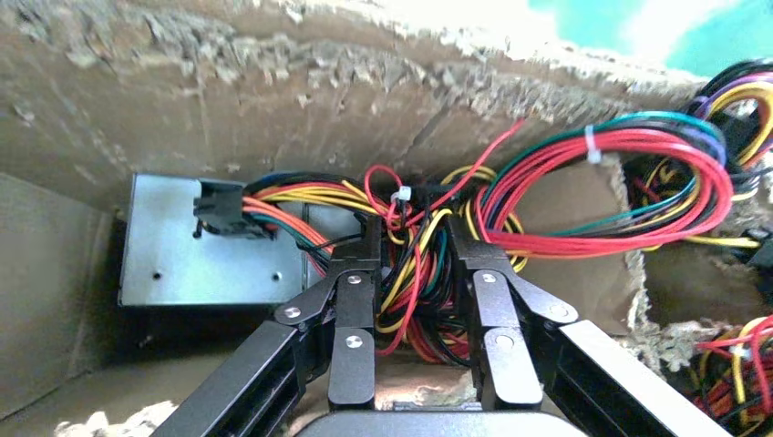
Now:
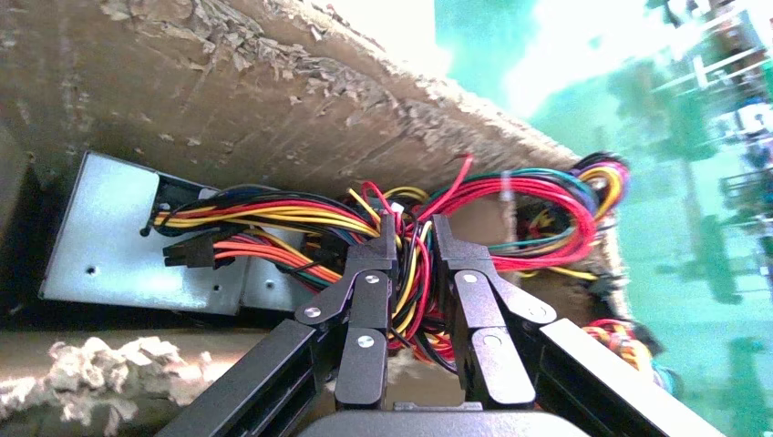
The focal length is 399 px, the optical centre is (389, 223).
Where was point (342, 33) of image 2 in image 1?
[325, 3]
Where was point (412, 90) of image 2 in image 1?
[438, 50]
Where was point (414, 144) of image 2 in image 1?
[463, 116]
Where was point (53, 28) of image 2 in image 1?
[50, 91]
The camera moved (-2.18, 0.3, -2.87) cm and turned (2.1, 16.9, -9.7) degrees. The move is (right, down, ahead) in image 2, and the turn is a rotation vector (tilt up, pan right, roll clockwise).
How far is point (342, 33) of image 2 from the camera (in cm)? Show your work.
In image 1: (325, 3)
Lens distortion: small
Without the rotation = (325, 3) rotated by (-2.1, -16.9, 9.7) degrees = (239, -14)
Shift in x = 239 - 342 = -103 px
Pixels from centre = 239 - 389 = -150 px
Depth = (focal length × move right - pixels from centre × move ahead) / shift = (399 × (-2.18) - (-150) × (-2.87)) / (-103) = (-869.82 - 430.5) / (-103) = -1300.32 / (-103) = 12.6 cm
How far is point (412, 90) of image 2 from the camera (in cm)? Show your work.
In image 1: (438, 50)
Lens distortion: small
Without the rotation = (438, 50) rotated by (-2.1, -16.9, 9.7) degrees = (347, 68)
Shift in x = 347 - 412 = -65 px
Pixels from centre = 347 - 389 = -42 px
Depth = (focal length × move right - pixels from centre × move ahead) / shift = (399 × (-2.18) - (-42) × (-2.87)) / (-65) = (-869.82 - 120.54) / (-65) = -990.36 / (-65) = 15.2 cm
